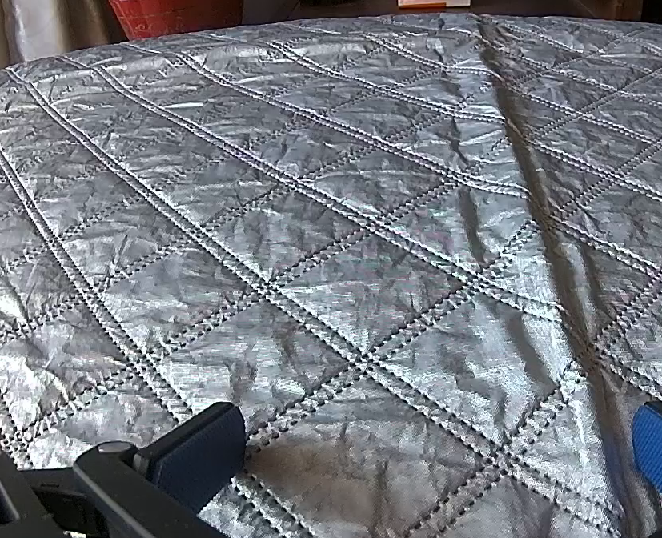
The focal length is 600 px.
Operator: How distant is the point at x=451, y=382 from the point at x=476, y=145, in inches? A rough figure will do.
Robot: About 6 inches.
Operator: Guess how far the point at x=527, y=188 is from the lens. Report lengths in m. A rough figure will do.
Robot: Roughly 0.23 metres from the viewpoint.
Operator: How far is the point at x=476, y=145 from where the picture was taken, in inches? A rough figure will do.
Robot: Close to 11 inches.
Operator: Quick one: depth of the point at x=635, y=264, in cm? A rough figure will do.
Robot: Close to 19 centimetres.
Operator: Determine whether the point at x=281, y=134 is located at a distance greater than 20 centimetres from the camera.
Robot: Yes
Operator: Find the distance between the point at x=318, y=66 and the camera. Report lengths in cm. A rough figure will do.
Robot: 38 centimetres.
